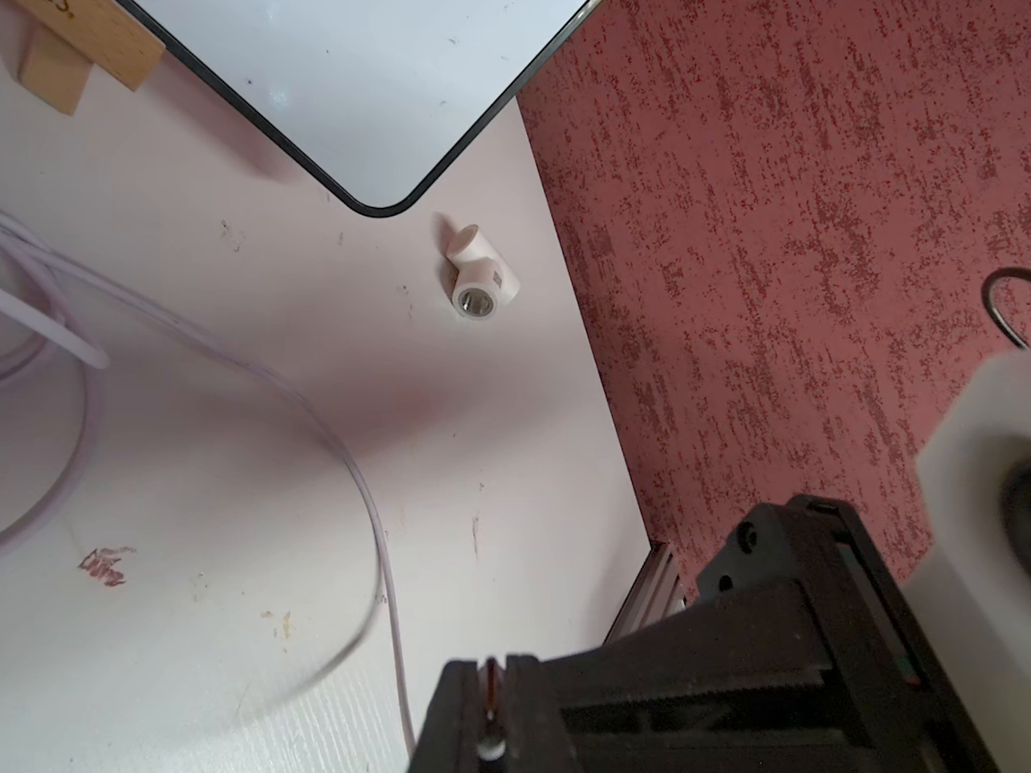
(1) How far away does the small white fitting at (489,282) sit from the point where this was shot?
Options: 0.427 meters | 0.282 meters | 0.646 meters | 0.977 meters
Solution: 0.427 meters
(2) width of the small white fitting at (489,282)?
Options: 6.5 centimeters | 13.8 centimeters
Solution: 6.5 centimeters
